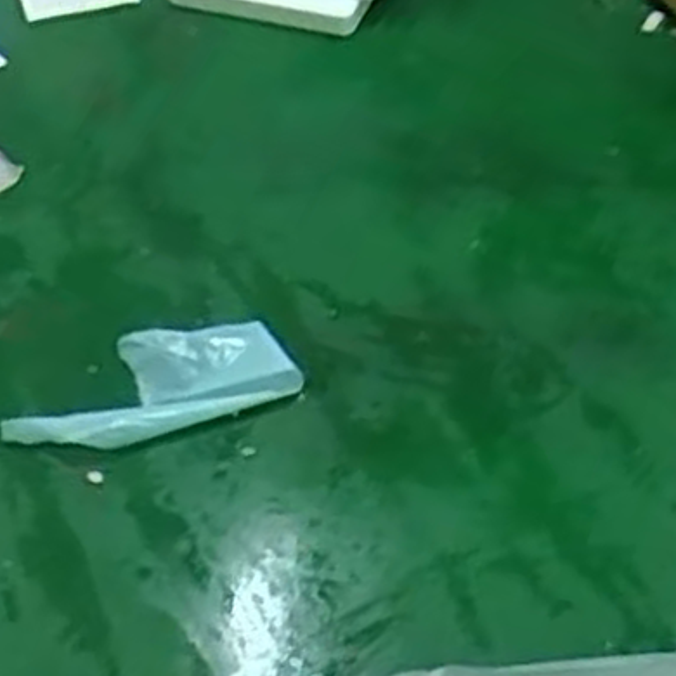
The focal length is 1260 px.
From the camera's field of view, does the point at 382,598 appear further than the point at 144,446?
No

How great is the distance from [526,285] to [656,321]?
0.451ft

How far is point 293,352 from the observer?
1219 mm

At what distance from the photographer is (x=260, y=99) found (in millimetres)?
1606

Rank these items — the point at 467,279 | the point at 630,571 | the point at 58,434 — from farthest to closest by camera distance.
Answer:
the point at 467,279 → the point at 58,434 → the point at 630,571

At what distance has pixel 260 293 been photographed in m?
1.256

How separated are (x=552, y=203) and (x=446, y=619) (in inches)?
20.60

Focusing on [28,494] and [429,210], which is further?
[429,210]

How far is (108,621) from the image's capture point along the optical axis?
1036 millimetres

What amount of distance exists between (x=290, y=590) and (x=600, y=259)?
1.700 ft

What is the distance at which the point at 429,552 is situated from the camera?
1.083 metres

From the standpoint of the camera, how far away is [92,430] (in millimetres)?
1155

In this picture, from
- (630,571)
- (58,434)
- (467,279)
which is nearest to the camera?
(630,571)

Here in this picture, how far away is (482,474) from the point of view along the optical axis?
111.5 cm

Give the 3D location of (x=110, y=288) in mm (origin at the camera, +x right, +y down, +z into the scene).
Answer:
(-229, -51, 1294)

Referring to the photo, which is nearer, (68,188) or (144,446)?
(144,446)

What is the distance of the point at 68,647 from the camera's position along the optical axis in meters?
1.021

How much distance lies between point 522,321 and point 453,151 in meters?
0.258

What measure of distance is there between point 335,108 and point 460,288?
14.96 inches

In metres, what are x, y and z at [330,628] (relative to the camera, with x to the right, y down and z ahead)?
(-0.005, 0.231, 1.028)

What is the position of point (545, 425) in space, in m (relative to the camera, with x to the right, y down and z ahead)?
(0.191, 0.081, 1.160)

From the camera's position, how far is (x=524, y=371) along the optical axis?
1206 mm

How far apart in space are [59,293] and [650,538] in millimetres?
633
